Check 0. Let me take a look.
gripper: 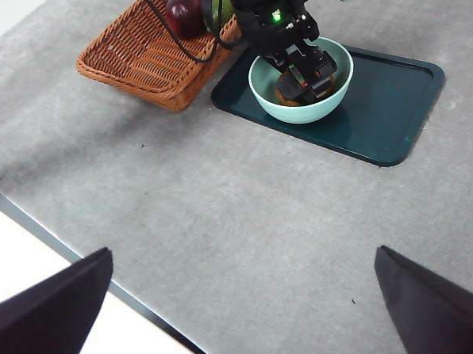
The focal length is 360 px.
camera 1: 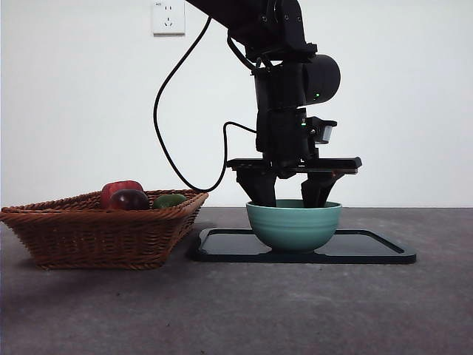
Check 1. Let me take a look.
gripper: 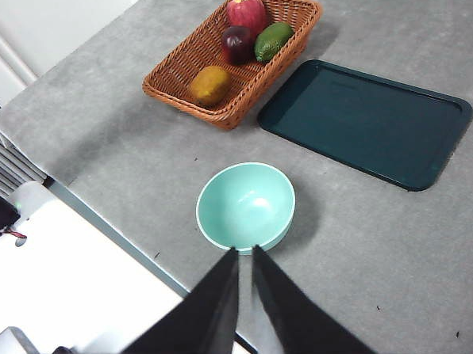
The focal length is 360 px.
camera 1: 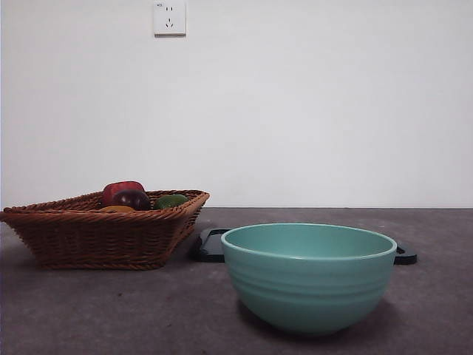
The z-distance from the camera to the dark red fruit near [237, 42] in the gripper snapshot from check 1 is 59.1 centimeters.
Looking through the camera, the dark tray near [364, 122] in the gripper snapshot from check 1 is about 50.5 centimeters away.
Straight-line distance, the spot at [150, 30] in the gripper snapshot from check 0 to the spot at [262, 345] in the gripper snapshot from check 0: 49.0 centimeters.
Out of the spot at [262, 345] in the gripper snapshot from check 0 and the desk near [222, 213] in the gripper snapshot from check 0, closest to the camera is the spot at [262, 345] in the gripper snapshot from check 0.
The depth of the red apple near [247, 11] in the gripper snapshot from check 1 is 61.2 centimeters.
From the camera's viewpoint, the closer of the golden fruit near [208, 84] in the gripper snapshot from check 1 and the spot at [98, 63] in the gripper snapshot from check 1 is the golden fruit near [208, 84] in the gripper snapshot from check 1.
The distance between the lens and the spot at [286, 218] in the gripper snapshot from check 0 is 38.1 centimeters.
